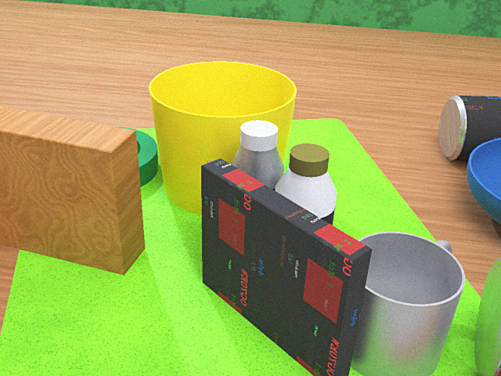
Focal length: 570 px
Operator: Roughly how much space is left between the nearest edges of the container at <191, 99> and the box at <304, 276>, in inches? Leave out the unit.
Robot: 2.9
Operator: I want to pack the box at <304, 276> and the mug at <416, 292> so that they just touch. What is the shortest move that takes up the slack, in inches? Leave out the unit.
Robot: 0.3
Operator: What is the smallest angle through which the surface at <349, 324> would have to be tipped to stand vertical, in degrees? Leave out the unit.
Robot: 0
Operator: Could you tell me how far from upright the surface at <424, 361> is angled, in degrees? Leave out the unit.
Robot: 1
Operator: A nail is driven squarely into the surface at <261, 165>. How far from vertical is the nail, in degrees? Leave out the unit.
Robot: 67
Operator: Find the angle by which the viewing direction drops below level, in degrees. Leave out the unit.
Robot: 32
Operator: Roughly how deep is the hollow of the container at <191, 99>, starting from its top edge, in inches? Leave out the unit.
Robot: 4.1
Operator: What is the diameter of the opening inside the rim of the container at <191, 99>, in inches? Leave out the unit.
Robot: 5.4
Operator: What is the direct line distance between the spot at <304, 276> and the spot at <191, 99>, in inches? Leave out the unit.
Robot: 12.0
